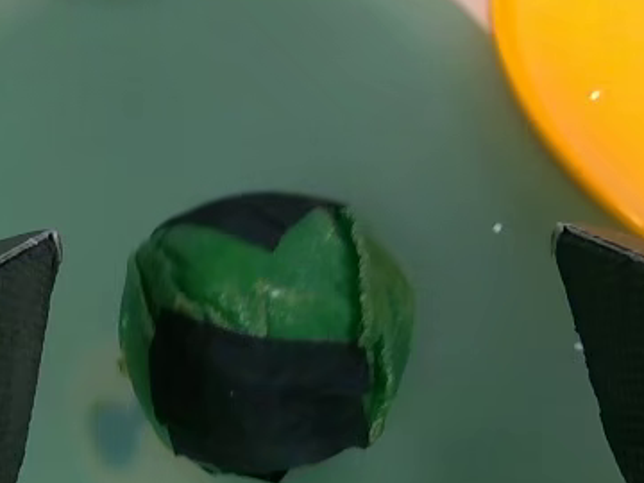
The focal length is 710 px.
- how wide would u say the green-and-black ball is
A) 0.04 m B) 0.10 m C) 0.06 m
- C) 0.06 m
- How far from the camera would you say the green-and-black ball is?
A) 0.13 m B) 0.34 m C) 0.21 m
- A) 0.13 m
